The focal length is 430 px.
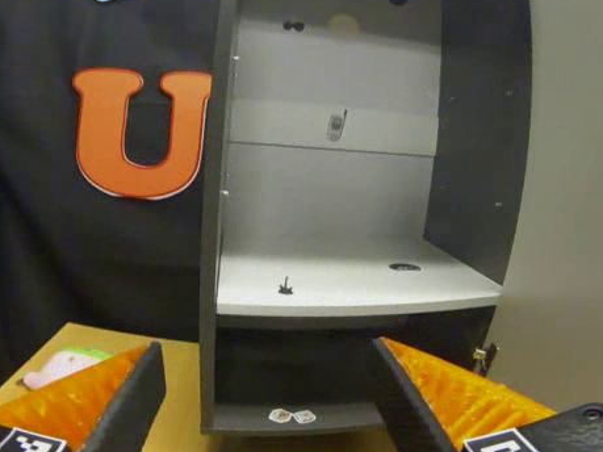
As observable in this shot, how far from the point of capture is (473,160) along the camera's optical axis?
555 mm

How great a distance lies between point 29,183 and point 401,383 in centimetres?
90.4

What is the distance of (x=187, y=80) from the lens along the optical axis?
0.762 m

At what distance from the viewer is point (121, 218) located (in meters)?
0.816

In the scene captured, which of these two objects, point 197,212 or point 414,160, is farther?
point 197,212

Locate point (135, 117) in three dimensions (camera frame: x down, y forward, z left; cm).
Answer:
(-24.1, 77.0, 33.4)

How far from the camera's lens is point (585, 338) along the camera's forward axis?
316mm

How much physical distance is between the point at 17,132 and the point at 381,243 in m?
0.780

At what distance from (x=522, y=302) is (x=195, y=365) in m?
0.621

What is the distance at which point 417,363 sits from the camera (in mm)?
136

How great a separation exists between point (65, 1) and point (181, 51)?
0.319 m

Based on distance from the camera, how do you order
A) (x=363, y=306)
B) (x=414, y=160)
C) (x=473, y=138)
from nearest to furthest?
(x=363, y=306), (x=473, y=138), (x=414, y=160)

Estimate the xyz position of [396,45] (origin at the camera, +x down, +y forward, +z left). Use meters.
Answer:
(-0.334, 0.625, -0.163)

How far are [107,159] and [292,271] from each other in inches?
20.17

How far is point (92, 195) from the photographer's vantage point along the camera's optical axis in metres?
0.796

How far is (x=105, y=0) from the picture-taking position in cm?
70.5

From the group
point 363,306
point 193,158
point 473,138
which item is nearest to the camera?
point 363,306

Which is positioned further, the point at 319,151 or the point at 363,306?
the point at 319,151

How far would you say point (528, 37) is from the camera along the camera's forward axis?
397 millimetres

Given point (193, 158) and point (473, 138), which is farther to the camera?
point (193, 158)

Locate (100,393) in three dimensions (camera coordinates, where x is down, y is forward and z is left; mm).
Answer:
(61, 109, 59)

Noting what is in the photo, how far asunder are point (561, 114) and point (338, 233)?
1.383 feet

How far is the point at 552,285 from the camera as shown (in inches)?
14.73
